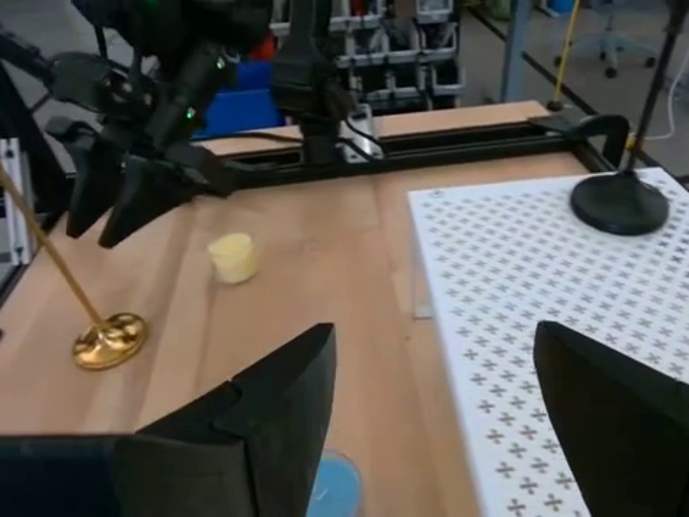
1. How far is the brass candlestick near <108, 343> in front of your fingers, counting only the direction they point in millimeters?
About 286 millimetres.
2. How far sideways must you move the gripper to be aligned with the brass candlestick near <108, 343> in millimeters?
277 millimetres to the left.
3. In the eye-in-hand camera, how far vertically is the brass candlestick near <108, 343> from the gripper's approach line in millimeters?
171 millimetres down.
